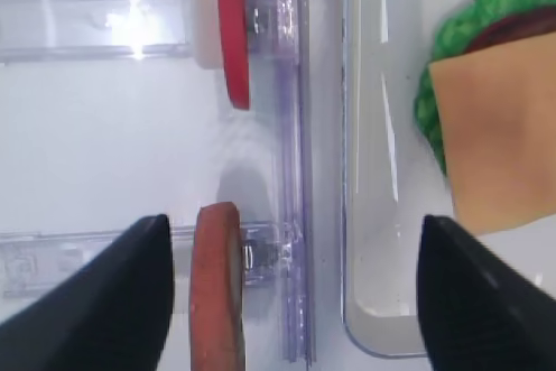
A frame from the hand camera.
TCP lateral offset to the patty ... 11.5 centimeters to the right.
the patty forward distance from tips along the tool axis ... 14.1 centimeters.
